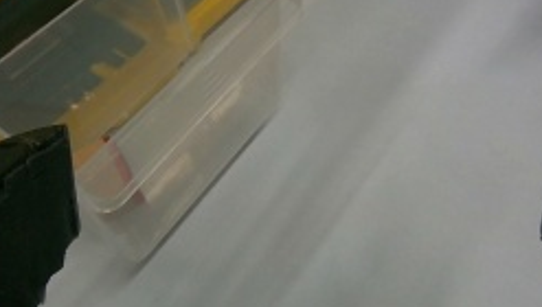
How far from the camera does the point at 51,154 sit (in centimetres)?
8.0

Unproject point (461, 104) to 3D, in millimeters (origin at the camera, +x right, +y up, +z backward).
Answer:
(111, 29, -277)

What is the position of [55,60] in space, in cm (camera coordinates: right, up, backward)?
(-9.3, 4.1, -20.3)

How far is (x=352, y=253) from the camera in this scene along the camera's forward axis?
233mm

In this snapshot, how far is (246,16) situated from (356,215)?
0.118 metres

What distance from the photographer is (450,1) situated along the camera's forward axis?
1.067ft

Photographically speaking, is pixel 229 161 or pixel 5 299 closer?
pixel 5 299

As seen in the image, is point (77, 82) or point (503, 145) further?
point (503, 145)

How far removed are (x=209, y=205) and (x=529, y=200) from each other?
0.163m

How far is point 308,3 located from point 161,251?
0.198 meters

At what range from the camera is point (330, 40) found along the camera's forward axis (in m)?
0.311

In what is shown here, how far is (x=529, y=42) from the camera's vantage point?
0.984 feet

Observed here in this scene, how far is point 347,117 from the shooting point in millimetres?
277

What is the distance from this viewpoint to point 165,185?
21.4cm

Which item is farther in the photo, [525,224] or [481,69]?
[481,69]

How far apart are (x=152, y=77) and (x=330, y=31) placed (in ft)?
0.404

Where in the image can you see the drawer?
(163, 84)

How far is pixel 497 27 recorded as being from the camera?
30.9 centimetres
